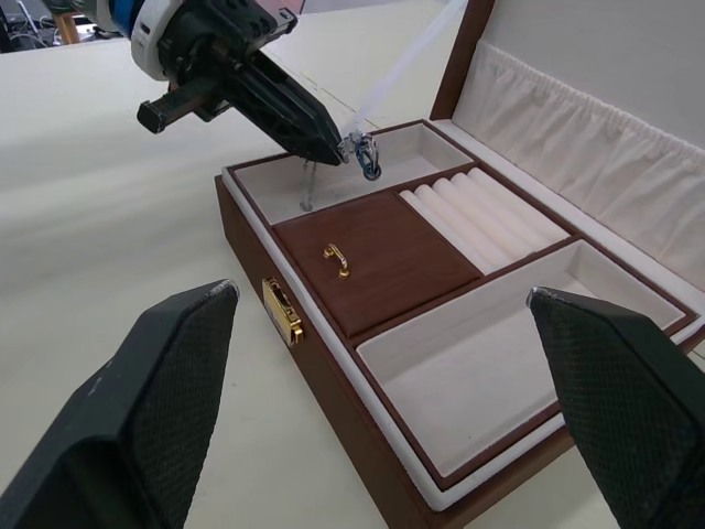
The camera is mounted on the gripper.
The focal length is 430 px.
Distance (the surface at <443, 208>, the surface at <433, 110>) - 11.7 centimeters.
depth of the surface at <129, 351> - 6.6 centimeters.
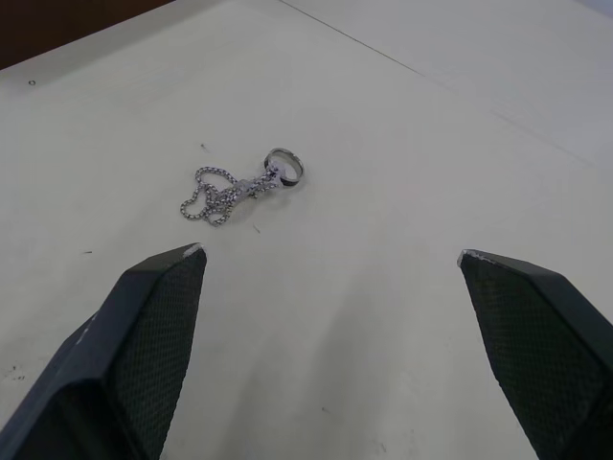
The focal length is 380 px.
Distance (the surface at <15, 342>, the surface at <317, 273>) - 10.9 centimeters.
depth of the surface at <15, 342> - 12.1 centimeters.
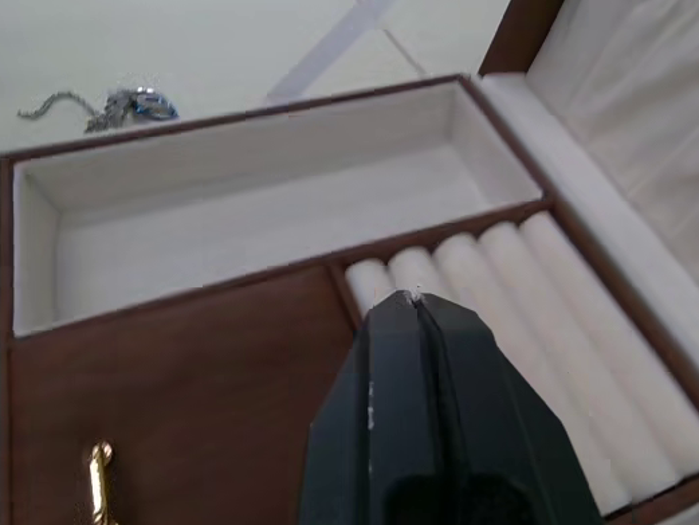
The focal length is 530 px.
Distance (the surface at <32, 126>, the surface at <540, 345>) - 23.3 centimeters.
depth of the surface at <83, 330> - 12.2 centimeters.
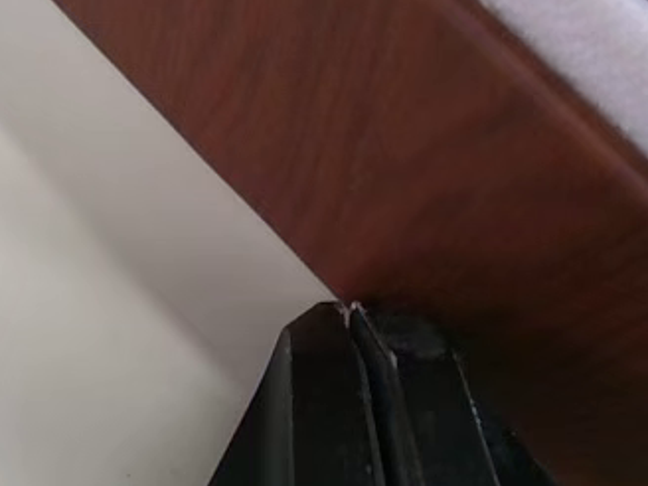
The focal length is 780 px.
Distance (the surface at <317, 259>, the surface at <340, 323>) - 2.0 centimeters.
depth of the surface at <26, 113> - 10.5 centimeters.
